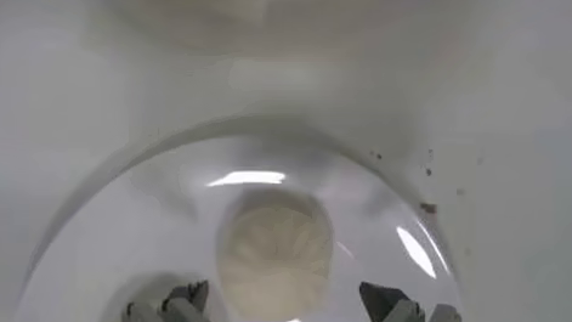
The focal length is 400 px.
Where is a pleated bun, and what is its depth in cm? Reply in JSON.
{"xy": [276, 248], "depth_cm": 29.7}
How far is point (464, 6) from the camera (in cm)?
34.6
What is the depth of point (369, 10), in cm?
33.3
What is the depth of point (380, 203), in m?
0.308
